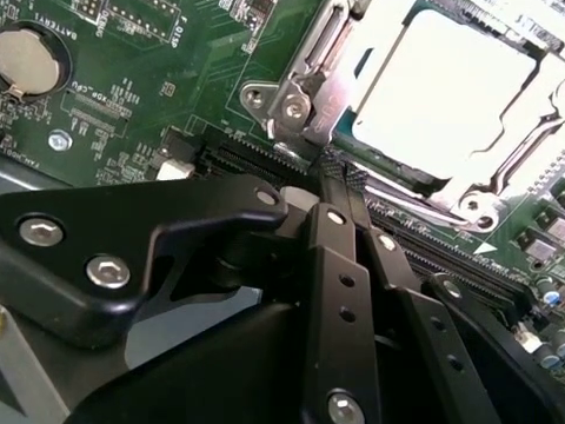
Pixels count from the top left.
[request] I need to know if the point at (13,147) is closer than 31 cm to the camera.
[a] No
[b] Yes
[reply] [b] Yes
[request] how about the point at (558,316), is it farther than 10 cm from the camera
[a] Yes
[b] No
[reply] [a] Yes
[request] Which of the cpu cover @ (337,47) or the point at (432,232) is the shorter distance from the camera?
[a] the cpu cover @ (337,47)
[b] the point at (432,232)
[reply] [a] the cpu cover @ (337,47)
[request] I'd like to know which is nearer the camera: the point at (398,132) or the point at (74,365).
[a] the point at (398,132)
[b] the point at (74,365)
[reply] [b] the point at (74,365)
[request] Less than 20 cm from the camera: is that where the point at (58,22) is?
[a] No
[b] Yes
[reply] [b] Yes
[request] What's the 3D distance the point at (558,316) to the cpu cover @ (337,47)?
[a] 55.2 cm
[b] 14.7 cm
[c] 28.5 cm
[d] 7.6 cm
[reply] [b] 14.7 cm
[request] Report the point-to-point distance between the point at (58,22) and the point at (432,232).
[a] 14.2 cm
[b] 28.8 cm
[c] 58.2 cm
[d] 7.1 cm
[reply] [a] 14.2 cm
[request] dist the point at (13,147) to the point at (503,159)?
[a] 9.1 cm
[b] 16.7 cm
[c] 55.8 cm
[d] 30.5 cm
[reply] [b] 16.7 cm
